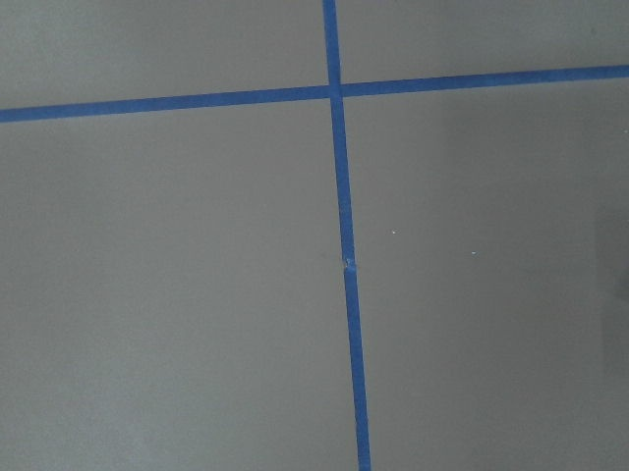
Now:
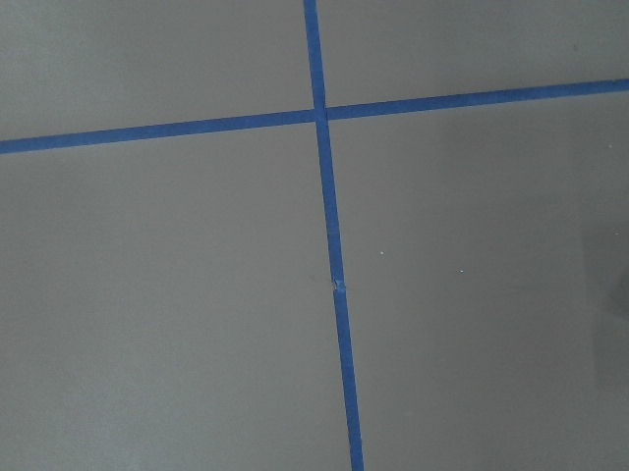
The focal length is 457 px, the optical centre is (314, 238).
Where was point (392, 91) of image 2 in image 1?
[408, 69]
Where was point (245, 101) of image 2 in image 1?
[260, 75]
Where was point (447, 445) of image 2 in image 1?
[453, 427]
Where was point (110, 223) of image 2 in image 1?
[120, 195]
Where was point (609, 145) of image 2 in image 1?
[623, 130]
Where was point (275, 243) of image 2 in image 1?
[287, 220]
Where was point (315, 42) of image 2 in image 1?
[333, 17]
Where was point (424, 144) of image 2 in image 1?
[438, 124]
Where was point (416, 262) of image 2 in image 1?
[427, 242]
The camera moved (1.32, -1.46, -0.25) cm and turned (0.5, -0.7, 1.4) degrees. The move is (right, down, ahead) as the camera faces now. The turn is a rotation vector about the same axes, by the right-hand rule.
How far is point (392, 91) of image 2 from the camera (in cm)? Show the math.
In image 1: (408, 69)
Lens distortion: small
Without the rotation = (408, 69) rotated by (-0.5, 0.7, -1.4) degrees = (409, 71)
Disparity in y = 71 − 91 = -20 px
Pixels from centre = 71 − 238 = -167 px
Depth = (focal length × move down − pixels from centre × move ahead) ÷ disparity = (457 × (-1.46) − (-167) × (-0.25)) ÷ (-20) = (-667.22 − 41.75) ÷ (-20) = -708.97 ÷ (-20) = 35.4 cm
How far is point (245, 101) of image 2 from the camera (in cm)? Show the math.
In image 1: (260, 75)
Lens distortion: small
Without the rotation = (260, 75) rotated by (-0.5, 0.7, -1.4) degrees = (262, 81)
Disparity in y = 81 − 101 = -20 px
Pixels from centre = 81 − 238 = -157 px
Depth = (focal length × move down − pixels from centre × move ahead) ÷ disparity = (457 × (-1.46) − (-157) × (-0.25)) ÷ (-20) = (-667.22 − 39.25) ÷ (-20) = -706.47 ÷ (-20) = 35.3 cm
